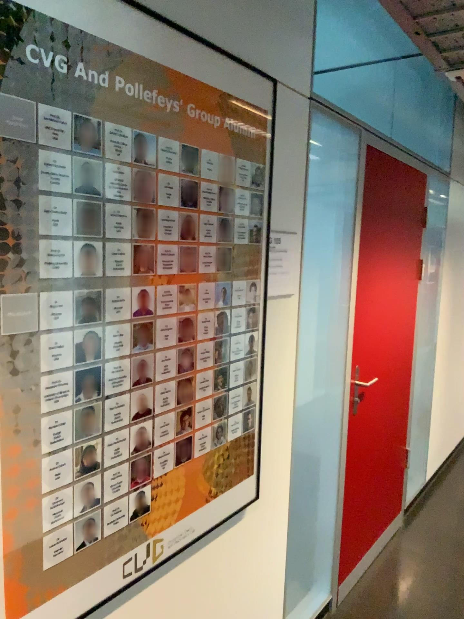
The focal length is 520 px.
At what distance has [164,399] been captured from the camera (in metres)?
1.26

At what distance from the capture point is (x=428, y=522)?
3184 millimetres

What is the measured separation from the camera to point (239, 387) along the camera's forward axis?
1528 mm

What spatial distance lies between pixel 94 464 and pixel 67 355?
25 centimetres

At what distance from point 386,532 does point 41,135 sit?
115 inches

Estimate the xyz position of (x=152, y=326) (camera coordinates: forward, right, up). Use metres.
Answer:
(1.20, -0.18, -0.06)

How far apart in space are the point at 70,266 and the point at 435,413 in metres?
3.26

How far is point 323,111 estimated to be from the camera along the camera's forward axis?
1.87m

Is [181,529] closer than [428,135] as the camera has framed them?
Yes

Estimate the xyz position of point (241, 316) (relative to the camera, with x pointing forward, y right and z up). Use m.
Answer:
(1.51, 0.03, -0.04)

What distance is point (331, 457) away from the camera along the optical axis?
235 centimetres

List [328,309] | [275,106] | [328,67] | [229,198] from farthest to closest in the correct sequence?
1. [328,67]
2. [328,309]
3. [275,106]
4. [229,198]

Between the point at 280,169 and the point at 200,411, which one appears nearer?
the point at 200,411

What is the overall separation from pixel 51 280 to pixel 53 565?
571 mm

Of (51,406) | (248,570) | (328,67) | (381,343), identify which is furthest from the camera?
(328,67)

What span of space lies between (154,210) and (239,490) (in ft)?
3.02

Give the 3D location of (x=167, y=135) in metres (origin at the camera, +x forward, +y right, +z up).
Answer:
(1.19, -0.15, 0.38)

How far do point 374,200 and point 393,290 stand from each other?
56 centimetres

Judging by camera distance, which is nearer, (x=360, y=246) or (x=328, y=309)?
(x=328, y=309)

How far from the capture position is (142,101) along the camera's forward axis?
3.66ft

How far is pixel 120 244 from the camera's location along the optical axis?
110 centimetres

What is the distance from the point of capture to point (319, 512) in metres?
2.31

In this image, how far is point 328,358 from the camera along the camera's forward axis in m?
2.15
